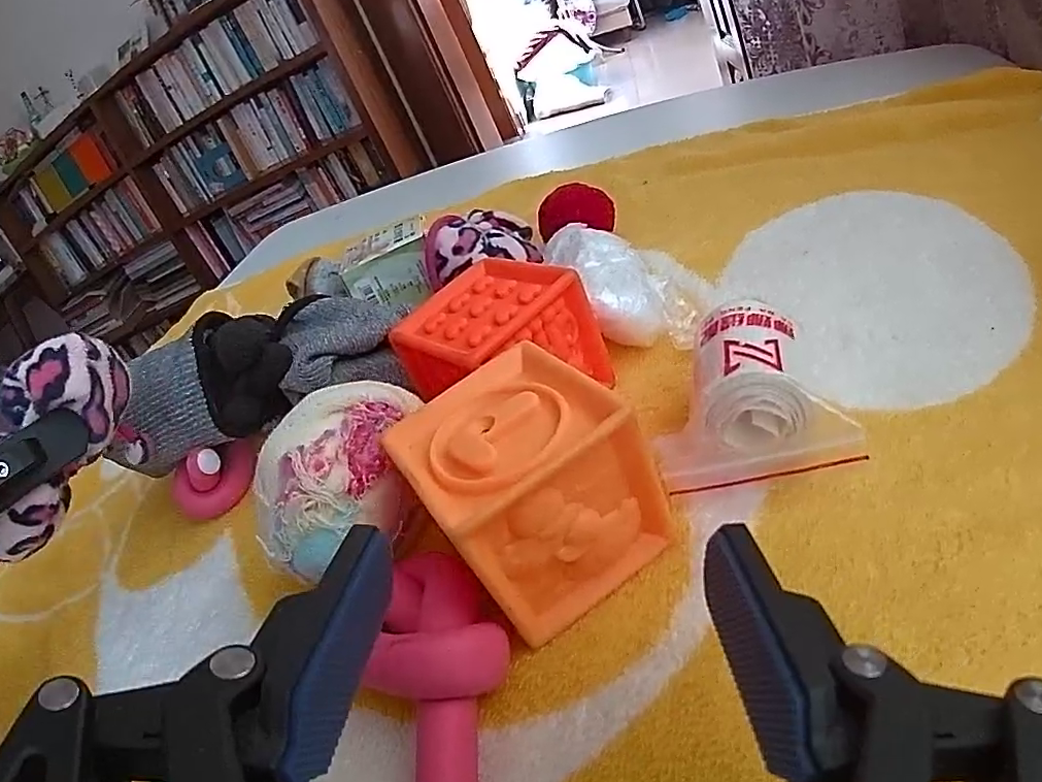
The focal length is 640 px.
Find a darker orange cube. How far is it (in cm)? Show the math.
Location: (507, 319)
Endpoints: (390, 334), (596, 318)
Span in the image = sqrt((596 - 390)^2 + (334 - 318)^2) = 207 px
Real span ≈ 7.4 cm
Distance from the camera = focal length * real span / span in the image = 640 * 7.4 / 207 = 22.9 cm
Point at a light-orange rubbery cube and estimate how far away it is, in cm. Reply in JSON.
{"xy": [539, 485], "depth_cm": 14.7}
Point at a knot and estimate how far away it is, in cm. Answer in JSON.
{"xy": [435, 659], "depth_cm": 13.9}
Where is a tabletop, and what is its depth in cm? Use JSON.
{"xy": [869, 66], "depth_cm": 44.5}
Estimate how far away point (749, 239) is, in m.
0.29
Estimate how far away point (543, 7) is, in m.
3.49
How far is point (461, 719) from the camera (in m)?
0.14
